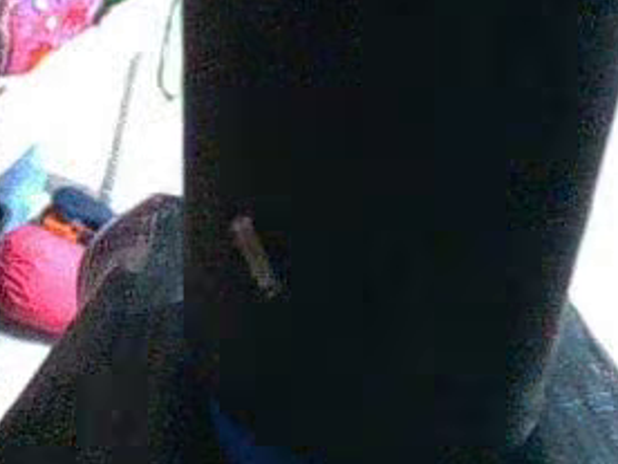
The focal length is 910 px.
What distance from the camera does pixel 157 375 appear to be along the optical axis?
0.205ft

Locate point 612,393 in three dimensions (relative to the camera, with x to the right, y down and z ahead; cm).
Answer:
(2.1, 1.1, 6.8)

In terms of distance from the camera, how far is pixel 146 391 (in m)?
0.061

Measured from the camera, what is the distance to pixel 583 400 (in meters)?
0.067

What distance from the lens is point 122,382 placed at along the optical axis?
61 millimetres

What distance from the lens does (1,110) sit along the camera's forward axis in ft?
2.688

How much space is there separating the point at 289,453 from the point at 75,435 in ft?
0.046

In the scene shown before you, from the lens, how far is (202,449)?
61mm

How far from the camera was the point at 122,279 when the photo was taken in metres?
0.071

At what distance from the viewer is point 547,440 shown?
0.212 ft

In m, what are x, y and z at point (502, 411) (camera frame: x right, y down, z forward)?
(0.012, 0.011, 0.061)

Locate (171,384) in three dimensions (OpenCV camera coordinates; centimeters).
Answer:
(-1.0, 1.0, 6.2)

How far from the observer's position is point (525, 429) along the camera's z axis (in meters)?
0.063
